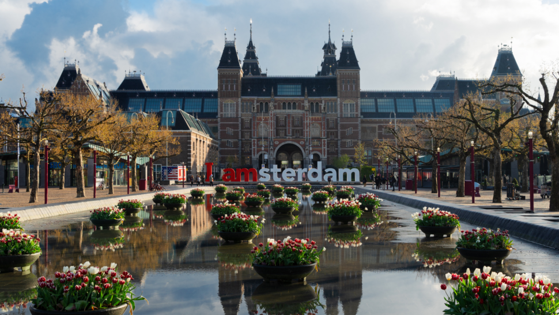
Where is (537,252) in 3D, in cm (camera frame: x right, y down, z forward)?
(580, 214, 1026)

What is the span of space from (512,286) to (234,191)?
78.2 feet

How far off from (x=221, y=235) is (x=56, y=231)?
5.84 m

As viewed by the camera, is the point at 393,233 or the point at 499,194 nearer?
the point at 393,233

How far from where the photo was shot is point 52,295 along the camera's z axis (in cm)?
492

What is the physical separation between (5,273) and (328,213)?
33.0ft

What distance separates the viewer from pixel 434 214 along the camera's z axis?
12.5 metres

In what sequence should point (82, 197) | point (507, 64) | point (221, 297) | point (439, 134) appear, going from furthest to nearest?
point (507, 64)
point (439, 134)
point (82, 197)
point (221, 297)

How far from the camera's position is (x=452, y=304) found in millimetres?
4641

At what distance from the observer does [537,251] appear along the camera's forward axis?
10414mm

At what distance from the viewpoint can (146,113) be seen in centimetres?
6219

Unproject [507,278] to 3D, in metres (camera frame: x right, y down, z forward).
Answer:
(2.24, 1.18, 4.47)

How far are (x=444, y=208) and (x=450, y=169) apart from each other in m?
26.1

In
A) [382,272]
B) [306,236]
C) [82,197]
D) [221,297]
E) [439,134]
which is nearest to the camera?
[221,297]

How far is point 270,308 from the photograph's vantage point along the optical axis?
604cm

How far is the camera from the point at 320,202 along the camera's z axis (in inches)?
1045

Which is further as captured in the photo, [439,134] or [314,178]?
[314,178]

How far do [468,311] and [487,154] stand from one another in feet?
134

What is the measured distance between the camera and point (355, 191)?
41062mm

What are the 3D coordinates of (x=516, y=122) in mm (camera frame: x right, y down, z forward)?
(20557, -3080, 39656)

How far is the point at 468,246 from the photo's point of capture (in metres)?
8.95

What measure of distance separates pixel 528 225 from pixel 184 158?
5746 centimetres

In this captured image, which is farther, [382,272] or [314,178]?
[314,178]
